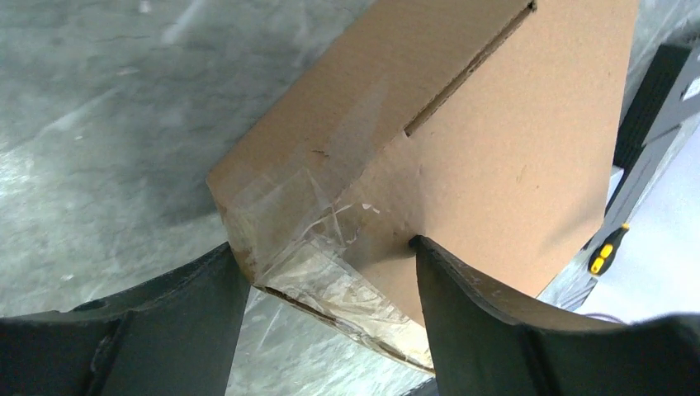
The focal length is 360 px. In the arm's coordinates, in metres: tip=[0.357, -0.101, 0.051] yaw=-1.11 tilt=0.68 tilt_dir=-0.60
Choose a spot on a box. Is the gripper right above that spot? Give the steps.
Box: at (426, 139)
Spot straight below the gripper: (334, 242)
Error right in the picture ~ 0.021 m
Error up in the picture ~ 0.049 m
Picture right, in the arm's axes = (cos(yaw), sin(yaw)) = (cos(-1.11), sin(-1.11)) = (0.445, -0.896)
Picture up, in the arm's axes = (-sin(yaw), cos(yaw)) = (0.896, 0.445)
Move = error right * picture right + error up * picture up = 0.021 * (0.445, -0.896) + 0.049 * (0.896, 0.445) = (0.053, 0.003) m
Target = tip + move = (0.357, -0.101) + (0.053, 0.003) = (0.410, -0.098) m
Distance to move = sqrt(0.053**2 + 0.003**2) = 0.053 m
Lined up (within 0.02 m)? 0.053 >= 0.02, so no
